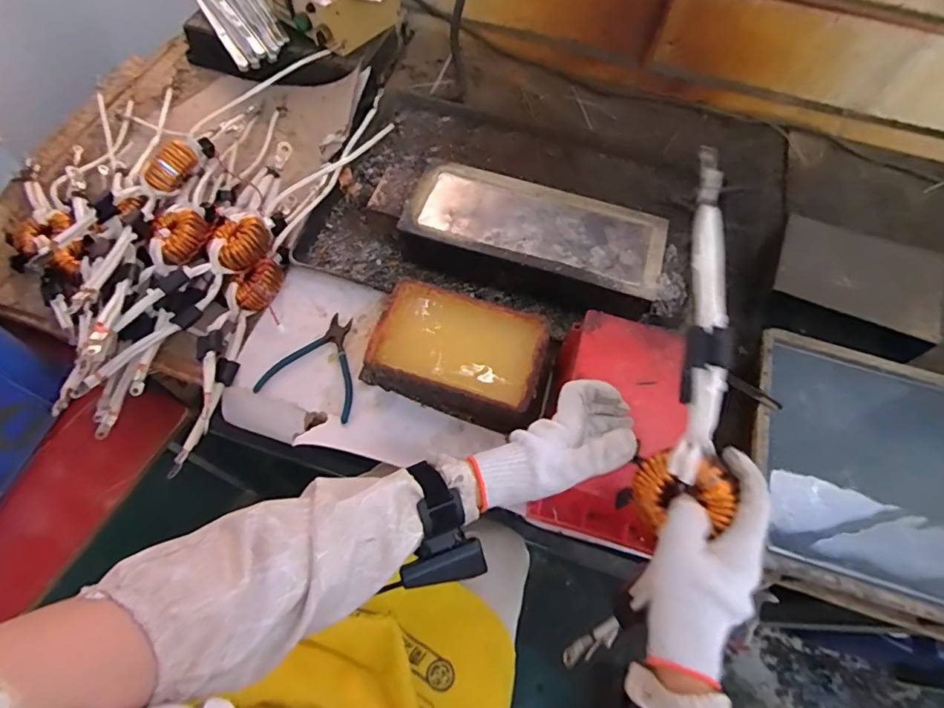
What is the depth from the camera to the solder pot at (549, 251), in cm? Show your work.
Edges: (404, 207), (660, 275)
Real span across the line of sight ≈ 36.6 cm
Span in the image = √((660 - 404)² + (275 - 207)²) = 265 px
Focal length ≈ 500 px
Distance from the camera = focal length × real span / span in the image = 500 × 36.6 / 265 = 69.1 cm
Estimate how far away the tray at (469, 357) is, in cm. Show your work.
Edges: (371, 332), (548, 384)
Real span across the line of sight ≈ 23.0 cm
Span in the image = √((548 - 371)² + (384 - 332)²) = 184 px
Distance from the camera = focal length × real span / span in the image = 500 × 23.0 / 184 = 62.5 cm
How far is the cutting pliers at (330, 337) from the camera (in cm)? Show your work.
Edges: (347, 321), (347, 421)
Real span across the line of sight ≈ 12.9 cm
Span in the image = 421 - 321 = 100 px
Distance from the camera = focal length × real span / span in the image = 500 × 12.9 / 100 = 64.5 cm
